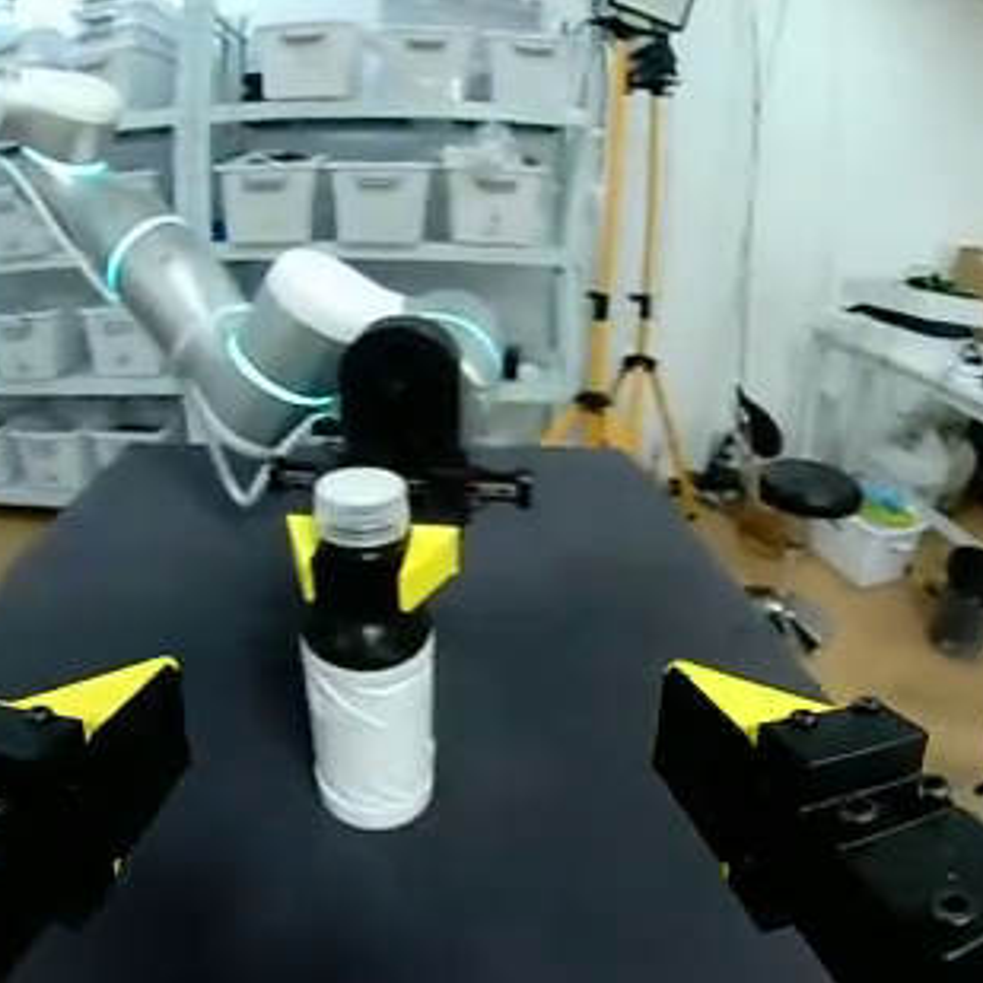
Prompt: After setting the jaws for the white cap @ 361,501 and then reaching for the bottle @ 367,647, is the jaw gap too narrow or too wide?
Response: too narrow

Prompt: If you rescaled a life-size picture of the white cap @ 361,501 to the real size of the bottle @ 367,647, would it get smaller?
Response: no

